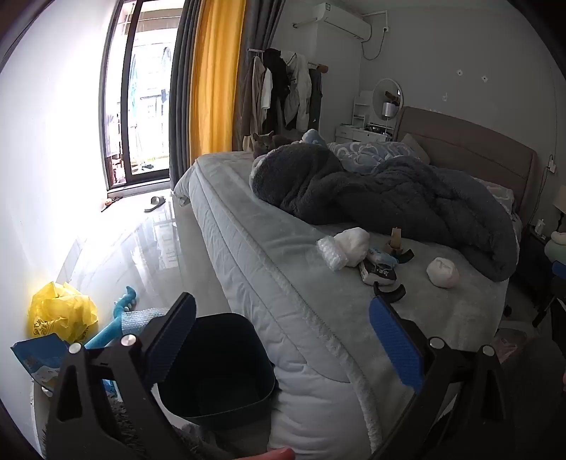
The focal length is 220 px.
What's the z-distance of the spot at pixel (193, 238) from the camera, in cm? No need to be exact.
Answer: 121 centimetres.
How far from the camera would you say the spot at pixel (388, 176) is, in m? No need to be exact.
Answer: 0.59 metres.
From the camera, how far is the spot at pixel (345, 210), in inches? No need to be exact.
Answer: 19 inches.
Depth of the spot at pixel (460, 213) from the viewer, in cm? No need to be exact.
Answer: 43 centimetres.
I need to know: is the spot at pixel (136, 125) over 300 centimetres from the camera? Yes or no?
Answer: No.
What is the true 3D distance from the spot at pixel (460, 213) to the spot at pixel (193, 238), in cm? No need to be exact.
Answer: 127 centimetres.
